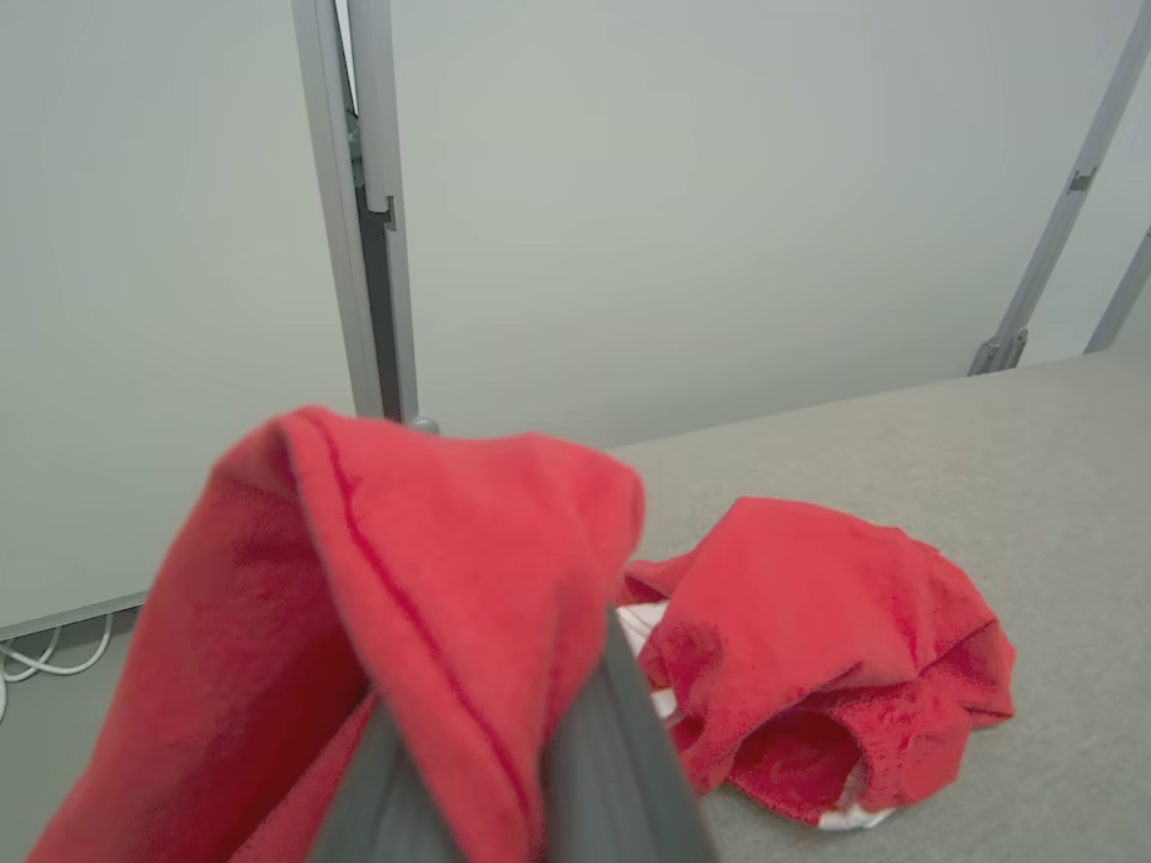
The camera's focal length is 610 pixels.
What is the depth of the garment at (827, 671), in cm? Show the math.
True size ≈ 13.0 cm
Opposite edges: (734, 506), (902, 805)
Apparent size = √((902 - 734)² + (805 - 506)²) = 343 px
Depth = focal length · true size / apparent size = 610 · 13.0 / 343 = 23.1 cm
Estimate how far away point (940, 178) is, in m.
0.820
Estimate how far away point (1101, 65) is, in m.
0.807
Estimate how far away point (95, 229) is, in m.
0.507
